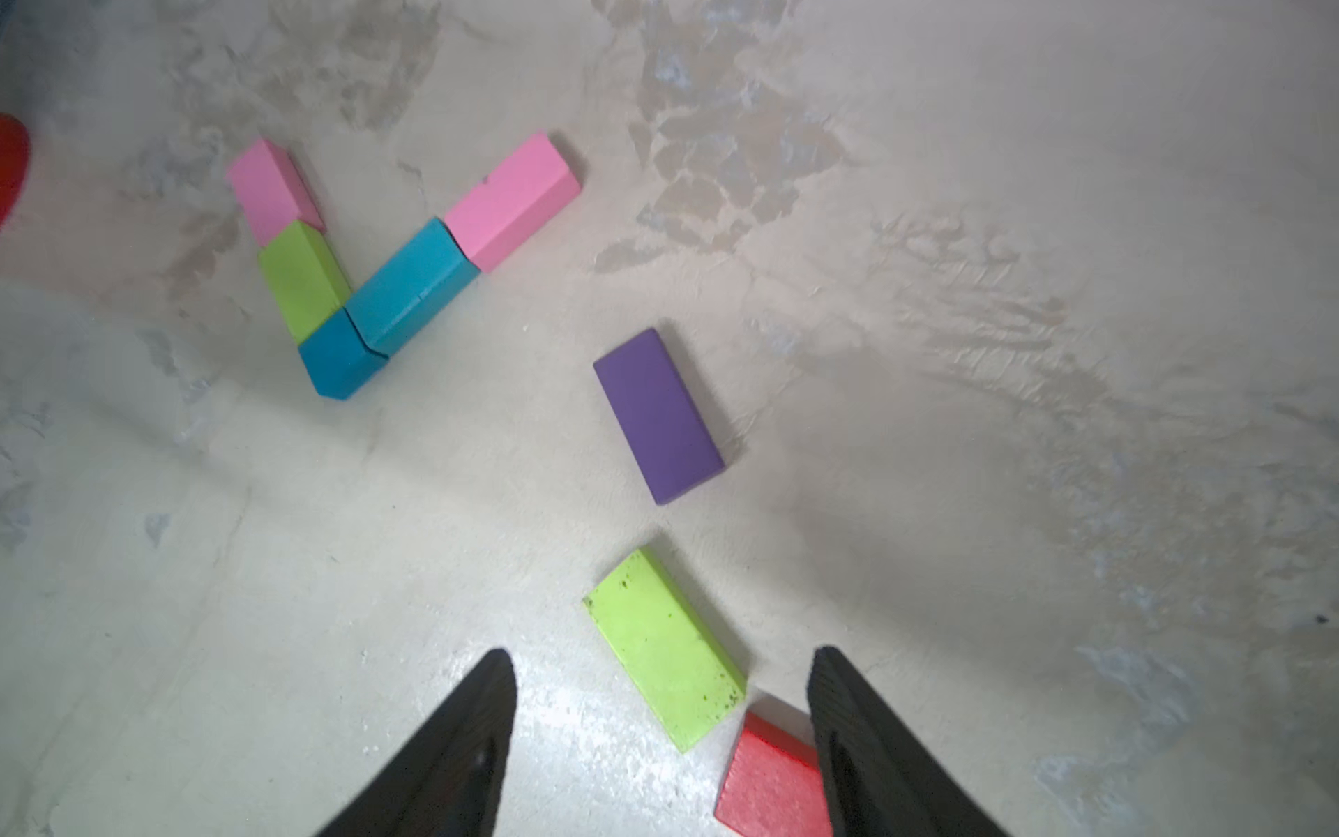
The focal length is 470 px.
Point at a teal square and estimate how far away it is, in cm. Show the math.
Position in the image: (339, 360)
Edges: (314, 332), (362, 384)
Span in pixels = √((362 - 314)² + (384 - 332)²) = 71 px
True span ≈ 3.3 cm
Depth = focal length × true span / span in pixels = 470 × 3.3 / 71 = 21.8 cm
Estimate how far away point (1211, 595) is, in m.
0.15
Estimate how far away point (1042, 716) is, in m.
0.15
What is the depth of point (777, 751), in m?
0.16
